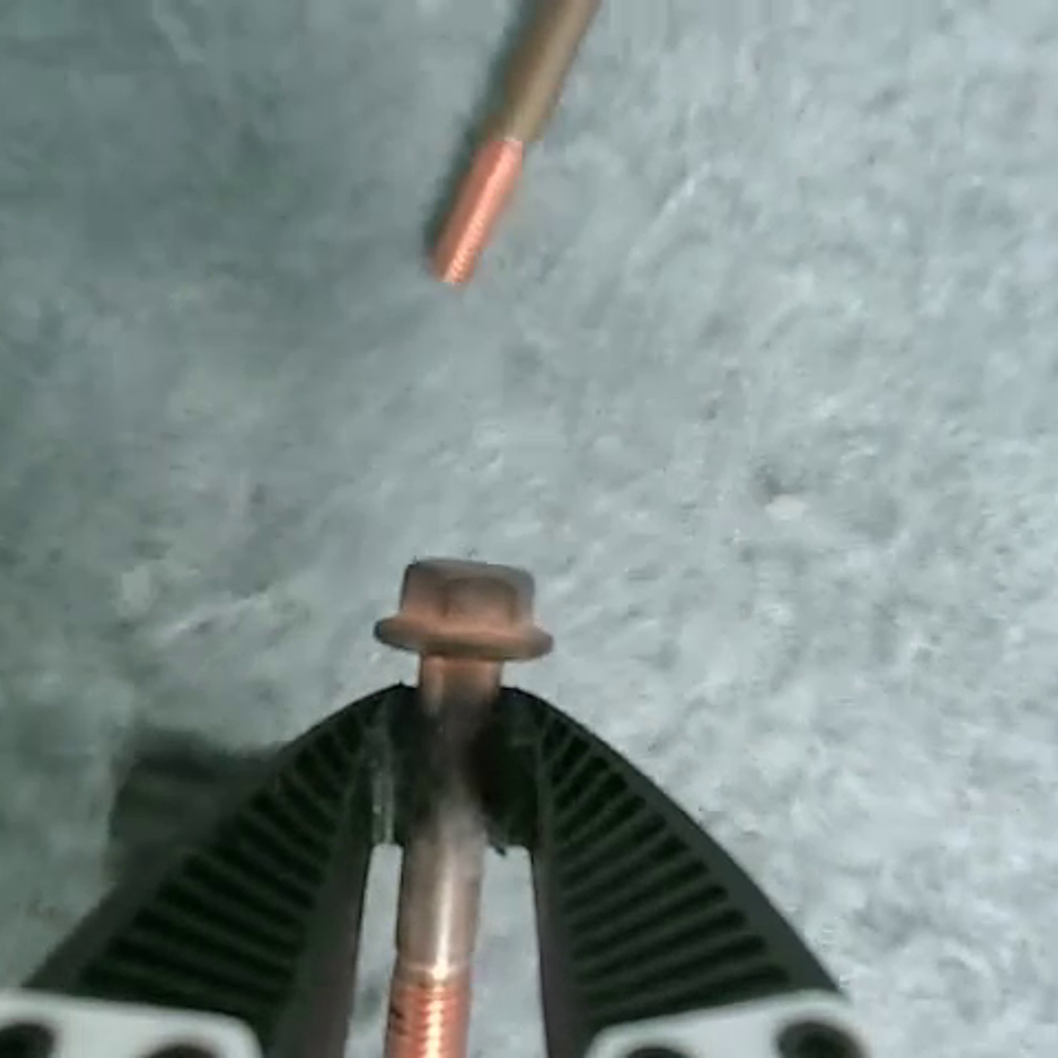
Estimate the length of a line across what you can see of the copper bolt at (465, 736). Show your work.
Real size ≈ 5.1 cm
Endpoints: (462, 560), (471, 1005)
Apparent size = √((471 - 462)² + (1005 - 560)²) = 445 px
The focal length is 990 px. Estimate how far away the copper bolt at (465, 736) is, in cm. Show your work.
Depth = focal length × real size / apparent size = 990 × 5.1 / 445 = 11.3 cm
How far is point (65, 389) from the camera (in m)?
0.192
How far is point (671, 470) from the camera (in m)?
0.197
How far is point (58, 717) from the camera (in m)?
0.200
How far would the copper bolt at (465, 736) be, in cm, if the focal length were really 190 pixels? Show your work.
Depth = focal length × real size / apparent size = 190 × 5.1 / 445 = 2.2 cm
